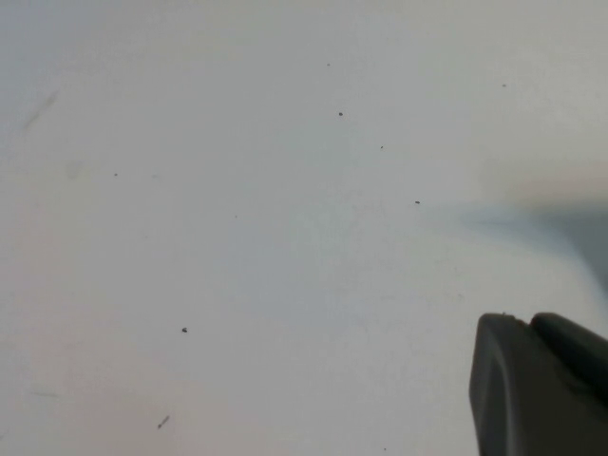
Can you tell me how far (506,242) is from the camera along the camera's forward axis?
0.958ft

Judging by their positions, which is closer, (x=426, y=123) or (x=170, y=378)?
(x=170, y=378)

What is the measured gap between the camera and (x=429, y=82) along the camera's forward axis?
1.325 ft

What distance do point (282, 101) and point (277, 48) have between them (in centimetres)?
7.8

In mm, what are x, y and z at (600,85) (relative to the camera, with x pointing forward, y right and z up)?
(391, 203, 102)

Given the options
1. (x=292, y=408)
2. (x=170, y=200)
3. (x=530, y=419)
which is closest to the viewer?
(x=530, y=419)

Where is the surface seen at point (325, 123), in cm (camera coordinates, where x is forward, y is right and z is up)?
(37.5, 1.6, 7.3)

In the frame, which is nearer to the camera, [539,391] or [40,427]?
[539,391]

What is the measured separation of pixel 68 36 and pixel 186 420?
37.8cm

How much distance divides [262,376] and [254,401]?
0.040ft

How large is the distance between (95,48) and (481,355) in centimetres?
44.5

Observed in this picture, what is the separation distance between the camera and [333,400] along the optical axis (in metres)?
0.240

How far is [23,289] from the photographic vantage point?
29.5cm

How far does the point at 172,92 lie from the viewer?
16.32 inches

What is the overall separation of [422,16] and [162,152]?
0.258m

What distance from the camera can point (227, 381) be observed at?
0.251m

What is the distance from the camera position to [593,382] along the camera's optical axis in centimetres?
8.5

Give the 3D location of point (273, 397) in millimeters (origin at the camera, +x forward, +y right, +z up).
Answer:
(243, -12, -68)

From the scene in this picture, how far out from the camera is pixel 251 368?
0.254 m

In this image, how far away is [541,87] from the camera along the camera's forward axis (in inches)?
15.44

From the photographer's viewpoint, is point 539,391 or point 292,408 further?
point 292,408

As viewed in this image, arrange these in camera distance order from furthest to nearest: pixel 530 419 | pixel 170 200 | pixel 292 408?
1. pixel 170 200
2. pixel 292 408
3. pixel 530 419

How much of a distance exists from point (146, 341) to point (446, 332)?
0.138 metres
